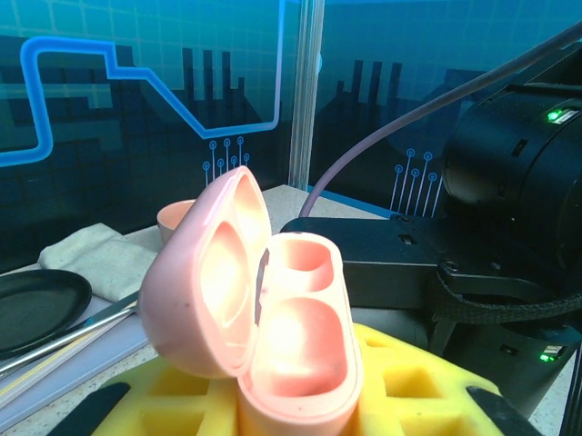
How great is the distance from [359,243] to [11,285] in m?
0.458

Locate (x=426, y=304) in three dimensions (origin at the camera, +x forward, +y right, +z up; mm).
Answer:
(122, 47, -30)

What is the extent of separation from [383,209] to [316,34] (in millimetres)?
415

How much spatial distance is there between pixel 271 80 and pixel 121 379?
0.771 m

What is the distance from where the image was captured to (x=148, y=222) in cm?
63.0

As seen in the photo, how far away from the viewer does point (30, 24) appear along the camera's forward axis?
0.423 meters

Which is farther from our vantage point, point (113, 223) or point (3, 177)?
point (113, 223)

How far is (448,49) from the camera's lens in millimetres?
640

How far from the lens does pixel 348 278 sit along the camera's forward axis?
0.379 feet

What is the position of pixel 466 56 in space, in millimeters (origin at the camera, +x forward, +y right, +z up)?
(626, 313, 287)

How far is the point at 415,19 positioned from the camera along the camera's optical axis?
66.0 centimetres

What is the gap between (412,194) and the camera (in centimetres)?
75.7

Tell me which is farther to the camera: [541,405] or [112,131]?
[112,131]

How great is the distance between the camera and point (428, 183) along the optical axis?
729 mm

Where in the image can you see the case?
[296, 349]

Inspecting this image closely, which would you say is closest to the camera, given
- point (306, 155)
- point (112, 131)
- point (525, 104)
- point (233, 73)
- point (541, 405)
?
point (525, 104)

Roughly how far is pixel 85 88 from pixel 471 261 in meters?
0.541

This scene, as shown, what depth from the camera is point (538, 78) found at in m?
0.134
